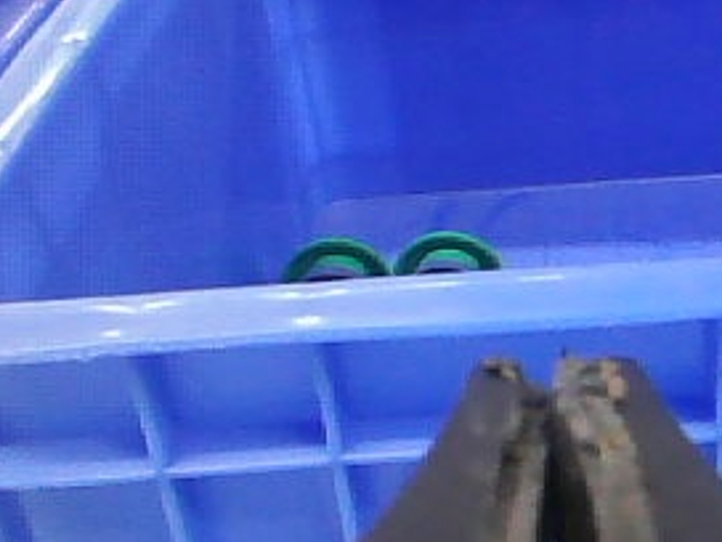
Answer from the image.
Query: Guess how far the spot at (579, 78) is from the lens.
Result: around 0.510 metres
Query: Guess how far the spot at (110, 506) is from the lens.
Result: around 0.238 metres
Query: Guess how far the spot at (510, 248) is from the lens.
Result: around 0.508 metres
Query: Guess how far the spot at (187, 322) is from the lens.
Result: around 0.212 metres
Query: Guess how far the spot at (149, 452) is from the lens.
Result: around 0.226 metres
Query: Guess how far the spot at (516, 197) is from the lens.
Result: around 0.537 metres
